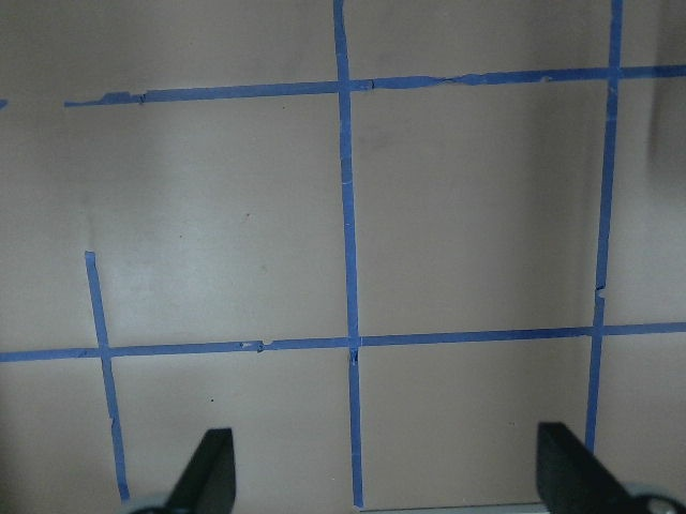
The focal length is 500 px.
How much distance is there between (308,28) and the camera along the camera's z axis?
0.430 meters

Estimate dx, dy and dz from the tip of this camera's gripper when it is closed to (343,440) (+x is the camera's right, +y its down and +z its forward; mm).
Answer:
(-14, 131, 351)

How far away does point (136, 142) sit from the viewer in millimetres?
450

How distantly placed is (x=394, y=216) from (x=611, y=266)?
0.212m

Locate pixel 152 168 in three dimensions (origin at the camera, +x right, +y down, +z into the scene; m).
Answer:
(-0.175, -0.081, 0.455)

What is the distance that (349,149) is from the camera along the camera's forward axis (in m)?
0.451

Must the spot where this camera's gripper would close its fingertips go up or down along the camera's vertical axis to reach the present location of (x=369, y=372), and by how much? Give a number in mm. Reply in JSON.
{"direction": "down", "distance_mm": 57}

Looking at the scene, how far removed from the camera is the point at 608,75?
1.436 ft

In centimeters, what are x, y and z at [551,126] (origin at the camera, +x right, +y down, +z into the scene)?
(18.5, -11.7, 44.7)

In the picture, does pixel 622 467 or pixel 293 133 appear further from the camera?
pixel 622 467

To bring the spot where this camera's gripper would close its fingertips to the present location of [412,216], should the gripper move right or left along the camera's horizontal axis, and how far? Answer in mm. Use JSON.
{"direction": "right", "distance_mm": 50}

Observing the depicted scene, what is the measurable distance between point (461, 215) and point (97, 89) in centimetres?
34.6

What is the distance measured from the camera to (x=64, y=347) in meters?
0.490

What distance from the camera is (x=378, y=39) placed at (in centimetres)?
43.2

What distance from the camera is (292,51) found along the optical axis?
1.424ft

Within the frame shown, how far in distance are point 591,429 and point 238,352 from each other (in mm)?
366

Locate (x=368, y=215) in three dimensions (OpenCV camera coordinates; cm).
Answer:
(2.1, -3.9, 46.3)

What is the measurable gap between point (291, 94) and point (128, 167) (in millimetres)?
163

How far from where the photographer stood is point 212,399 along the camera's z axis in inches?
19.75

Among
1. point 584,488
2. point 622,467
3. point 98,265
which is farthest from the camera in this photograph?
point 622,467

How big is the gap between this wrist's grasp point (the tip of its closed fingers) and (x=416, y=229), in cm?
32.2

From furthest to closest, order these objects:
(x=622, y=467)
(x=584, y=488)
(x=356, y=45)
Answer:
(x=622, y=467)
(x=356, y=45)
(x=584, y=488)

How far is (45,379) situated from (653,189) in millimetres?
613

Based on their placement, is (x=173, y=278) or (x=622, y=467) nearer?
(x=173, y=278)

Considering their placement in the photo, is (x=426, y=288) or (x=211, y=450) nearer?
(x=211, y=450)

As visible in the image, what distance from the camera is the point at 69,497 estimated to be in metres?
0.525

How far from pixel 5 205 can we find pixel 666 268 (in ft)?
2.046
